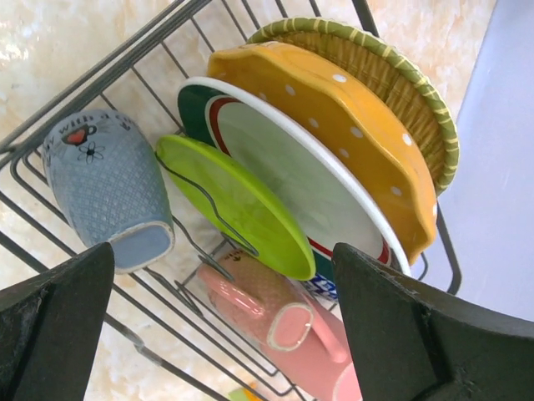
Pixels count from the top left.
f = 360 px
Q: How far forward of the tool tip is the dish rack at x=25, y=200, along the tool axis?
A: approximately 9.9 centimeters
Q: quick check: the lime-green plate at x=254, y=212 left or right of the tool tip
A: right
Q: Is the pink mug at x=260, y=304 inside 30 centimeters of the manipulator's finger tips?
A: yes
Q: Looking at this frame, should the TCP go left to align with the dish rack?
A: yes
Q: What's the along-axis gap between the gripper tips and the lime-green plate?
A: approximately 7.2 centimeters
